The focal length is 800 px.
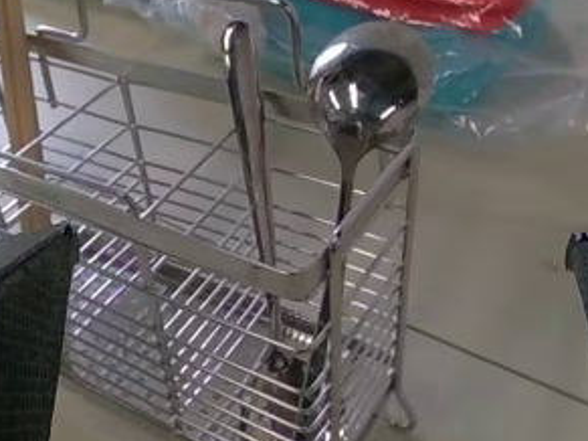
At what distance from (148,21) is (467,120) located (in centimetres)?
25.9

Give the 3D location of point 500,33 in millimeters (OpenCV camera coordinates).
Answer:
(125, -115, 500)

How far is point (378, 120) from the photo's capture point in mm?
280

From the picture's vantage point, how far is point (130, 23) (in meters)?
0.631

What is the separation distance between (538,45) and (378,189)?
289 mm

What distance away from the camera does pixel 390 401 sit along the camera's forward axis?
361mm

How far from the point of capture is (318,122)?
290mm

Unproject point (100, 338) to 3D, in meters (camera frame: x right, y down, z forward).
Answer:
(-0.093, 0.057, 0.376)

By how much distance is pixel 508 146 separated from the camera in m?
0.507

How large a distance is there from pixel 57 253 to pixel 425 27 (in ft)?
1.459

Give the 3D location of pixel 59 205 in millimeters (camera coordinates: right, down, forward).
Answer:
(-77, -5, 257)

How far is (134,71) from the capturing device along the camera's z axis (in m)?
0.324

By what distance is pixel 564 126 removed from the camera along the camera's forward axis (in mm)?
481

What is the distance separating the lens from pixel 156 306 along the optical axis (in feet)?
0.932

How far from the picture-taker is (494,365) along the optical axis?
38.0cm

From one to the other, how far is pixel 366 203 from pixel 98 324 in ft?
0.592
